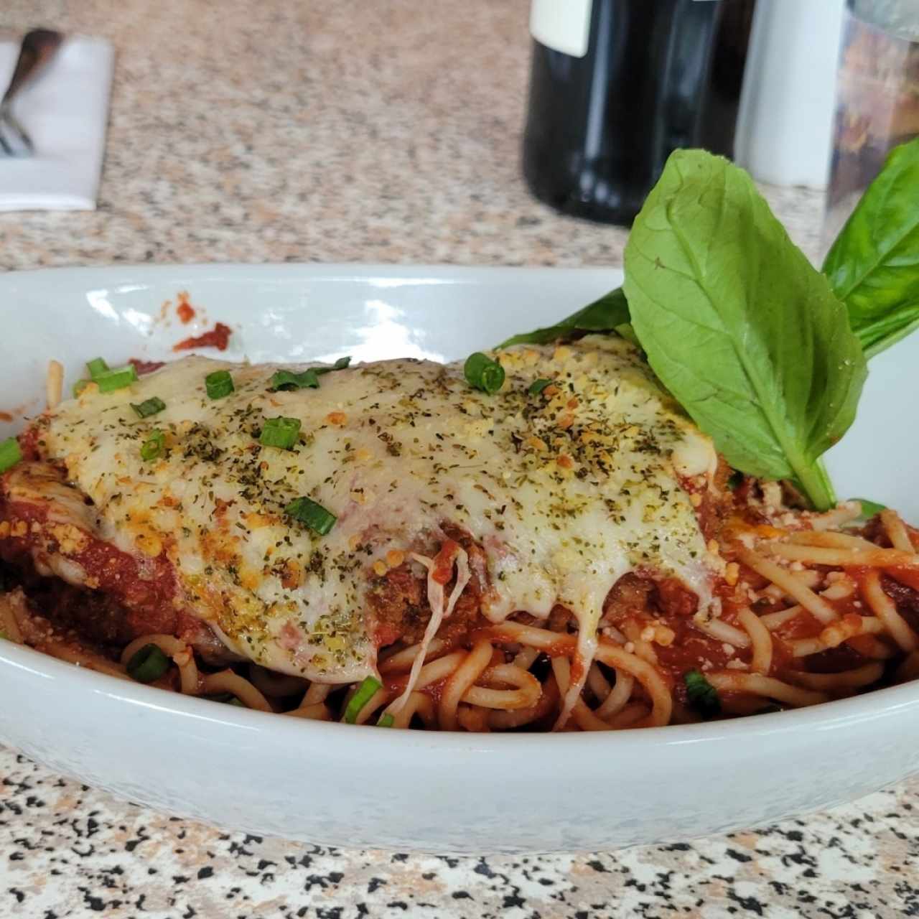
Find the true width of the green herb garnish at <741, 324>. Use a full sentence.
Width-wise, the green herb garnish at <741, 324> comes in at 44 mm.
Is it the melted cheese topping or the green herb garnish at <741, 324> that's larger? Use a full sentence.
Between the melted cheese topping and the green herb garnish at <741, 324>, the physically larger object is the melted cheese topping.
Sanity check: how long is the chopped green onion at <304, 377> really? Use a full sentence.
The real-world length of the chopped green onion at <304, 377> comes to approximately 20 mm.
what is distance of the green herb garnish at <741, 324> to the camera
Use a full sentence.
In this image, the depth of the green herb garnish at <741, 324> is roughly 428 mm.
